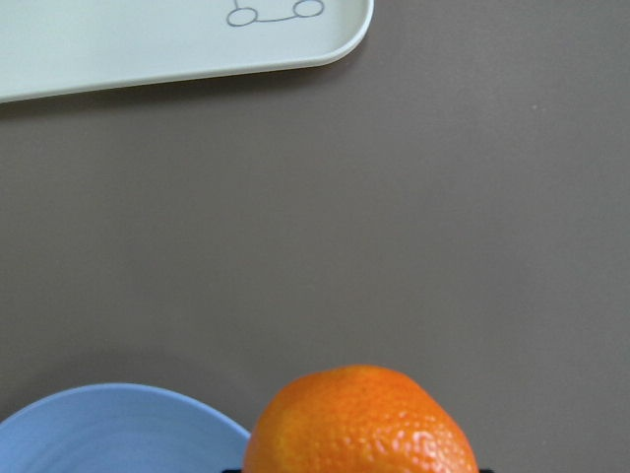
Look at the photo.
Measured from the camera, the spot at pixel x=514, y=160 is 0.25 m away.
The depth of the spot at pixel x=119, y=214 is 0.28 m.
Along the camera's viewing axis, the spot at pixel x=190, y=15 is 0.29 m out.
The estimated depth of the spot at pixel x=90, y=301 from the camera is 0.27 m.
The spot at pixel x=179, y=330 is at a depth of 0.26 m.
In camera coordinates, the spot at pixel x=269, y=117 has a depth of 0.27 m.
